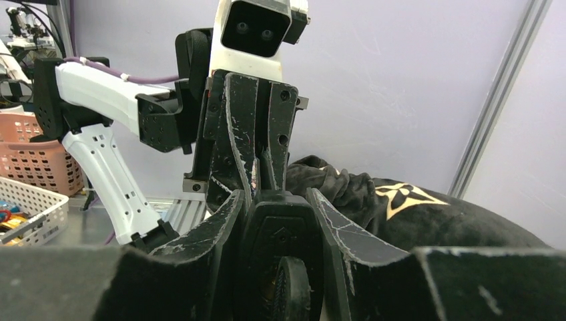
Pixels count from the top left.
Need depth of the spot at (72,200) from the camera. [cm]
75.9cm
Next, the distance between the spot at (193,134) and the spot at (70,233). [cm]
55.2cm
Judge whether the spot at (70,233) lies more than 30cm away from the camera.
Yes
